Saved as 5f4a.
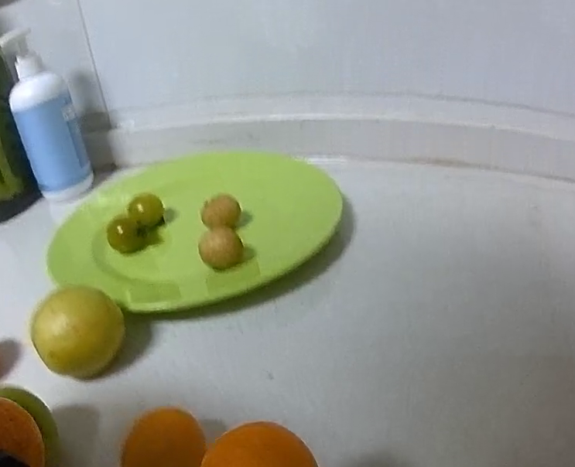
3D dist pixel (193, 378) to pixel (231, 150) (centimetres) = 29.4
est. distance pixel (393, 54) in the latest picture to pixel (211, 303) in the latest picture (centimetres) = 28.5
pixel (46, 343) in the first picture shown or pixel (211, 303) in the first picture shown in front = pixel (46, 343) in the first picture shown
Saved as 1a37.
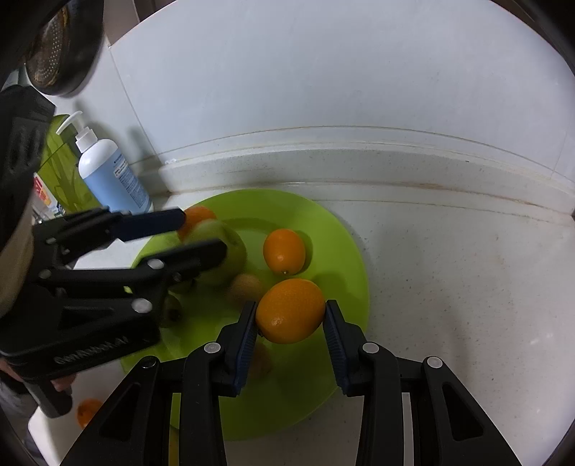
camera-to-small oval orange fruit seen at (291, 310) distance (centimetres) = 10.0
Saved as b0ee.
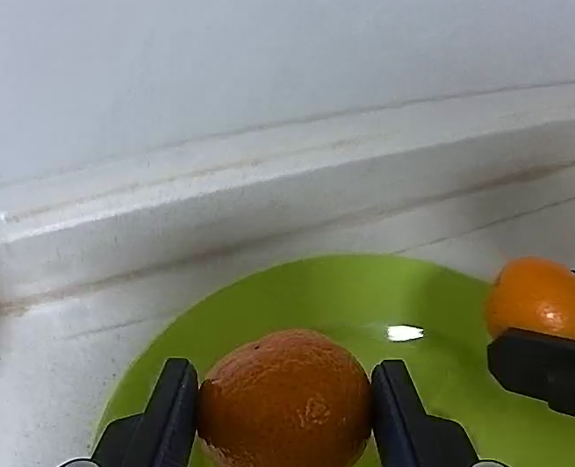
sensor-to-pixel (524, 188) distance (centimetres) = 33.3
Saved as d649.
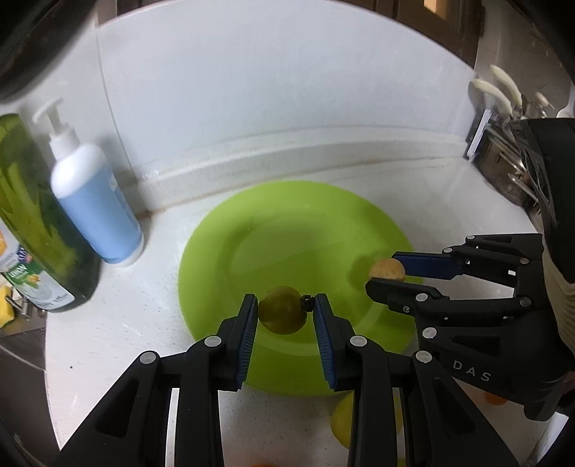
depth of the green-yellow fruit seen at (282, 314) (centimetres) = 10.5
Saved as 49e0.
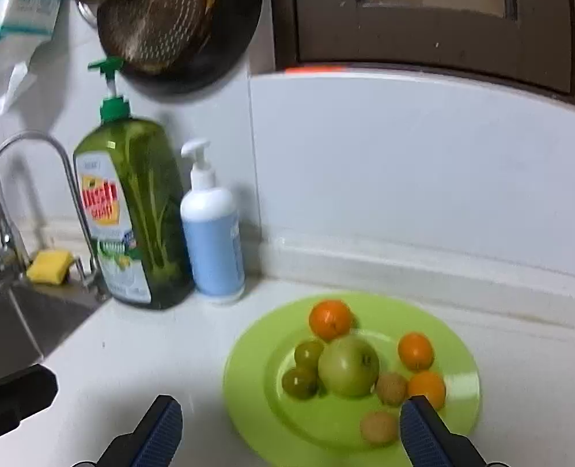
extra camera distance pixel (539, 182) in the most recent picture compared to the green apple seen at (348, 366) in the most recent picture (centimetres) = 5.1
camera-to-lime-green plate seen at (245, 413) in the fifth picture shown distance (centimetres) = 24.6
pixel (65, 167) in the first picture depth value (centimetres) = 43.9
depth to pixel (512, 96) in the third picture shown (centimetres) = 30.4
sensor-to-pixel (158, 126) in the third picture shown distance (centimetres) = 23.4
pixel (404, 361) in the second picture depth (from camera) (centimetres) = 6.9
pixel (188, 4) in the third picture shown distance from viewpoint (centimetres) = 19.9
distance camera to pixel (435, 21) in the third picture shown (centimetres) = 24.7
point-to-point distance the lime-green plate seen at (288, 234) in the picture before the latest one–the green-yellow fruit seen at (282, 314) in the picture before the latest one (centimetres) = 12.7
